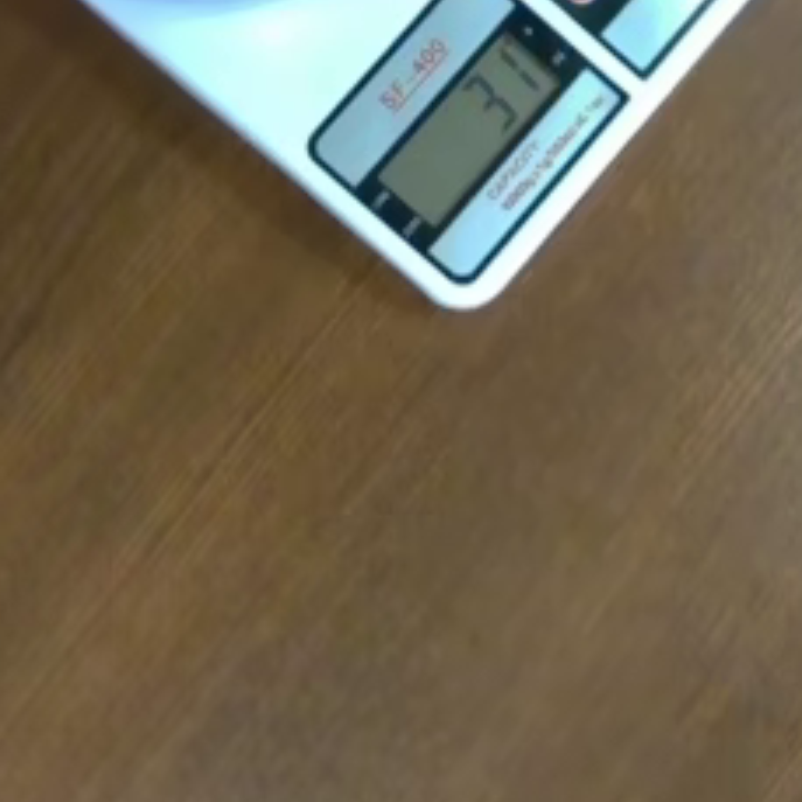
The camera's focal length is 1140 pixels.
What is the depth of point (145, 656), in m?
0.296
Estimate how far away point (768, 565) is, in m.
0.302
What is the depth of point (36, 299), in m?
0.307
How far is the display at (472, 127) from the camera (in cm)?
30.1
